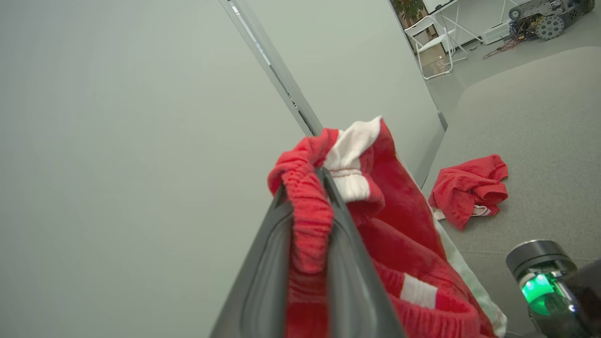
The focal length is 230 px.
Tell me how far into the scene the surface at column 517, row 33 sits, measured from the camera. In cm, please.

232.3 centimetres

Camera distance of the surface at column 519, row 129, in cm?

63.4 centimetres

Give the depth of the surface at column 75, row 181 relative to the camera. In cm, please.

38.5 centimetres

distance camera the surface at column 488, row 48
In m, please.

2.771 metres

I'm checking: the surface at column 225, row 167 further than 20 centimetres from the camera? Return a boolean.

True

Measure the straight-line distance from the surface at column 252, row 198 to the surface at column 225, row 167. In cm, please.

10.7 centimetres

